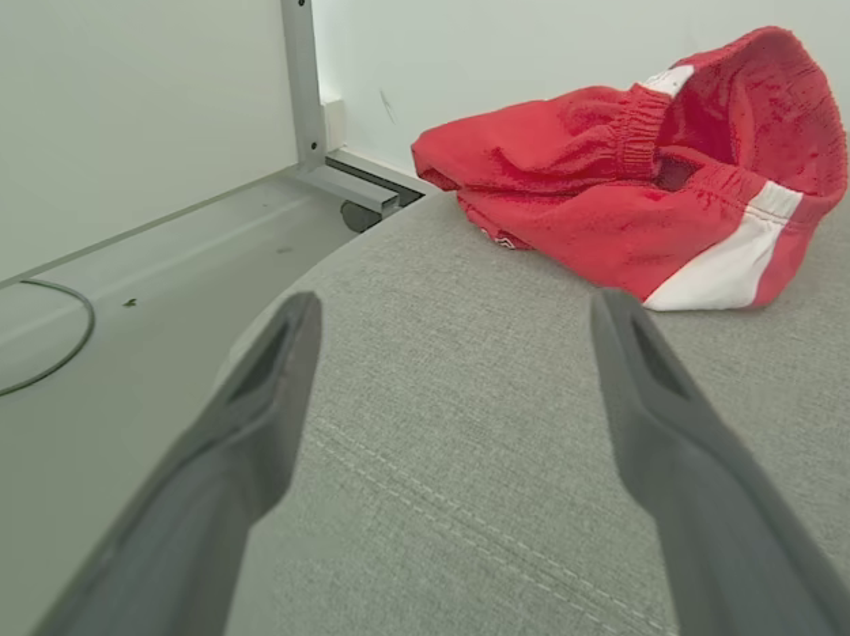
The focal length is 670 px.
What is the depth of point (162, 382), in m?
0.763
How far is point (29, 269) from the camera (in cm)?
79.8
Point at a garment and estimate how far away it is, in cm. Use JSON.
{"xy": [650, 170], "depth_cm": 33.1}
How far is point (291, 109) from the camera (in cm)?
101.4
